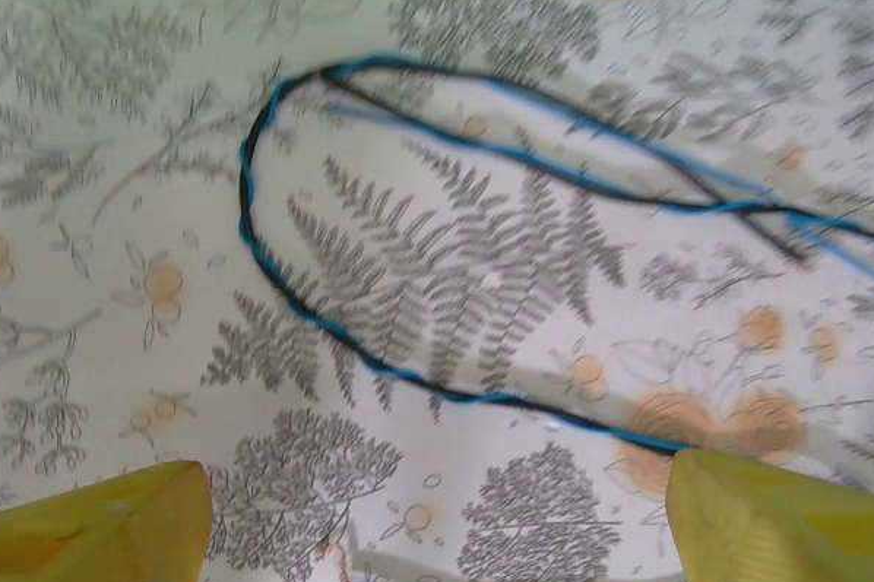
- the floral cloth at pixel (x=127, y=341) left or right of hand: left
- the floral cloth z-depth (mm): 195
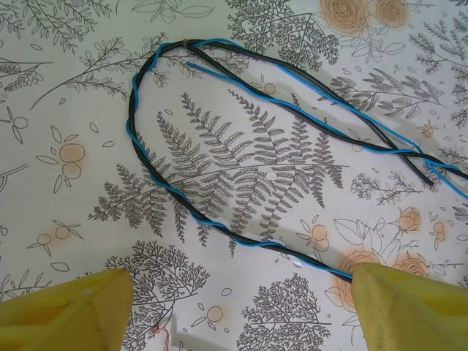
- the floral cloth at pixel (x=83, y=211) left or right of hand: left
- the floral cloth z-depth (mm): 154
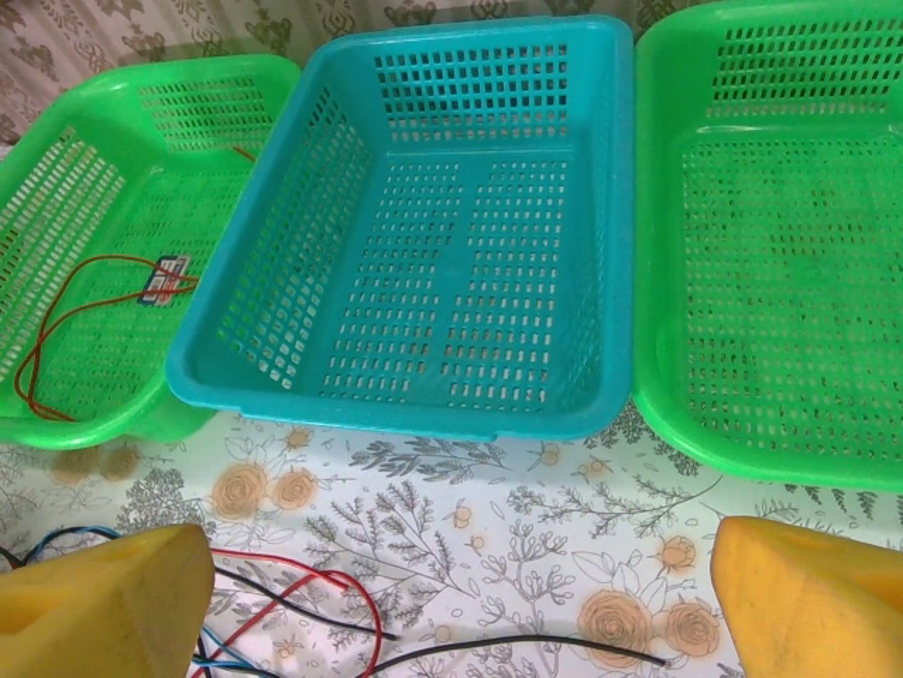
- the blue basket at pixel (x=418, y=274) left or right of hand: left
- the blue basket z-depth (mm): 454
